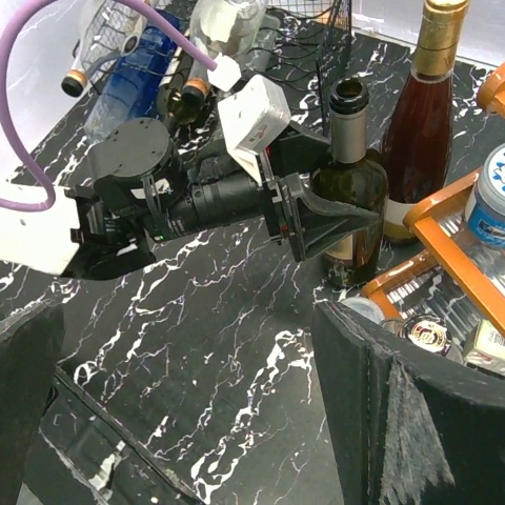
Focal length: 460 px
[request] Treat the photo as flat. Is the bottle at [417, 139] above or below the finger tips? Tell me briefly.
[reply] The bottle at [417, 139] appears above the finger tips in the photo.
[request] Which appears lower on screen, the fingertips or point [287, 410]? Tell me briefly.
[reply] Point [287, 410] is lower in the 2D image.
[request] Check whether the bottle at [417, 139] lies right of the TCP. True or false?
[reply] True
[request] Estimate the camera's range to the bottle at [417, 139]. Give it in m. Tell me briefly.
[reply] Roughly 0.421 metres from the viewpoint.
